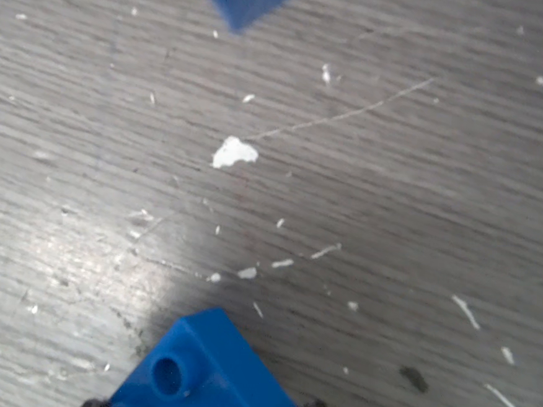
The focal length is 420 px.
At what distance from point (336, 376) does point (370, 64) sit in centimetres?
7.0

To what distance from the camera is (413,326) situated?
10.5 cm

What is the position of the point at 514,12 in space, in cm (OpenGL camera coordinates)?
(5.0, 3.8, -9.2)

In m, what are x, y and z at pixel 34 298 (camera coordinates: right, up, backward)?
(-0.065, -0.024, -0.109)

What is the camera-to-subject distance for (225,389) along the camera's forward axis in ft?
0.281

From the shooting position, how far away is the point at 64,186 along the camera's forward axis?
0.103m

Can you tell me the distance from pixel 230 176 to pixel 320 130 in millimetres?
24

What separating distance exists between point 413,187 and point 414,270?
0.060 ft

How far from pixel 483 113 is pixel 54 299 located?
11.4 centimetres

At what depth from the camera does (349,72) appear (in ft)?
0.313

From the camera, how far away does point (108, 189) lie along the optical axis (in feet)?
0.336

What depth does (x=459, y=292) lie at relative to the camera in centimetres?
10.3

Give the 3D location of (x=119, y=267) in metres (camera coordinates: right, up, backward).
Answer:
(-0.040, -0.015, -0.106)

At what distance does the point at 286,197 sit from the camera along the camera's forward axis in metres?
0.101

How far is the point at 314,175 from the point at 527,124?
0.046 metres

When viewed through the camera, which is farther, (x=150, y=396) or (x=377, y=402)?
(x=377, y=402)

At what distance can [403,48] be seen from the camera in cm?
9.4

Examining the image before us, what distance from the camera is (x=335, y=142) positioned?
0.322ft

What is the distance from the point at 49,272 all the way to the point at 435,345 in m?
0.099
